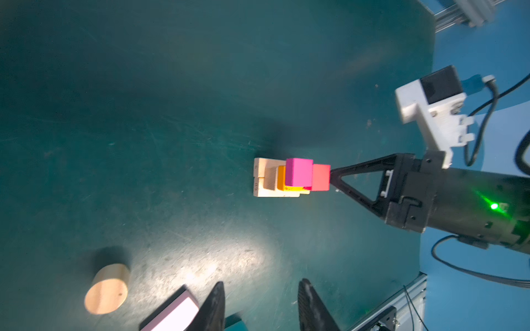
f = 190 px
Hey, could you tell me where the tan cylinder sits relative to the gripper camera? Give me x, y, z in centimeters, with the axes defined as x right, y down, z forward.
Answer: (-13.8, 9.5, 16.4)
